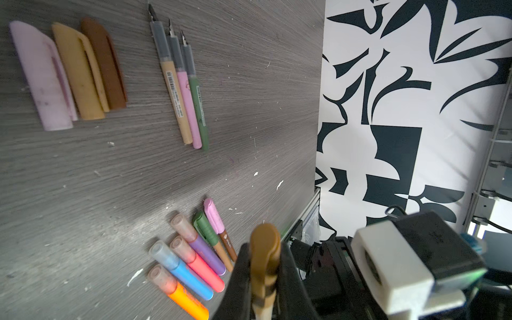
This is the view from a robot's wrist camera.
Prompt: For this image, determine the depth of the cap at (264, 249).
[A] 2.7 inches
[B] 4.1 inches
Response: A

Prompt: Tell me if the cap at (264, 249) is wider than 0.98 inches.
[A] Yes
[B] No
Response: B

